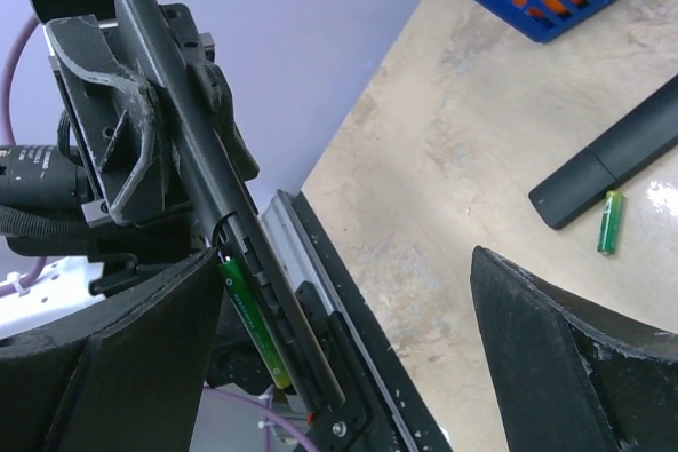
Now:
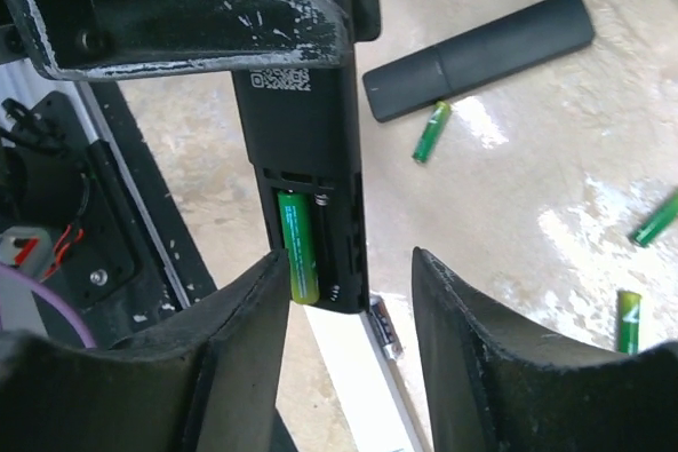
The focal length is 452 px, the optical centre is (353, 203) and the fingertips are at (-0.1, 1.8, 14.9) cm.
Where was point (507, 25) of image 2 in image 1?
[654, 105]
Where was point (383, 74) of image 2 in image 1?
[546, 186]
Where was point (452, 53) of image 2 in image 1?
[606, 147]
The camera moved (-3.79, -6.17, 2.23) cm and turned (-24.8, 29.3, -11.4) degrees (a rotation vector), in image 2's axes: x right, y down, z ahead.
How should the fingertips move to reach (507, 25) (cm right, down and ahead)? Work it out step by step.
Same point in image 1: (654, 105)
Lens distortion: small
With the camera's turn undone = (654, 105) rotated by (24.8, -29.3, 11.4) degrees = (440, -51)
Shift in y = -51 − 25 = -76 px
Pixels from centre = -51 − 203 = -254 px
Depth = (focal length × move down − pixels from centre × move ahead) ÷ shift = (452 × (-6.17) − (-254) × 2.23) ÷ (-76) = (-2788.84 − (-566.42)) ÷ (-76) = -2222.42 ÷ (-76) = 29.2 cm
Right of the camera ≈ 10.1 cm
Down from the camera ≈ -11.6 cm
From the fingertips = (right, down, depth) − fingertips = (10.1, -11.6, 29.2) − (-0.1, 1.8, 14.9) = (10.2, -13.4, 14.3) cm
Would the fingertips close on that exact spot? no
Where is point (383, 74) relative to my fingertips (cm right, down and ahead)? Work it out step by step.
Same point in image 1: (546, 186)
Lens distortion: small
With the camera's turn undone = (546, 186) rotated by (24.8, -29.3, 11.4) degrees = (329, -2)
Shift in y = -2 − 74 = -76 px
Pixels from centre = -2 − 203 = -205 px
Depth = (focal length × move down − pixels from centre × move ahead) ÷ shift = (452 × (-6.17) − (-205) × 2.23) ÷ (-76) = (-2788.84 − (-457.15)) ÷ (-76) = -2331.69 ÷ (-76) = 30.7 cm
Right of the camera = (x − centre x) × depth ÷ focal length = (383 − 353) × 30.7 ÷ 452 = 2.0 cm
Down from the camera = (y − centre y) × depth ÷ focal length = (74 − 203) × 30.7 ÷ 452 = -8.8 cm
From the fingertips = (right, down, depth) − fingertips = (2.0, -8.8, 30.7) − (-0.1, 1.8, 14.9) = (2.1, -10.6, 15.8) cm
Would the fingertips close on that exact spot? no
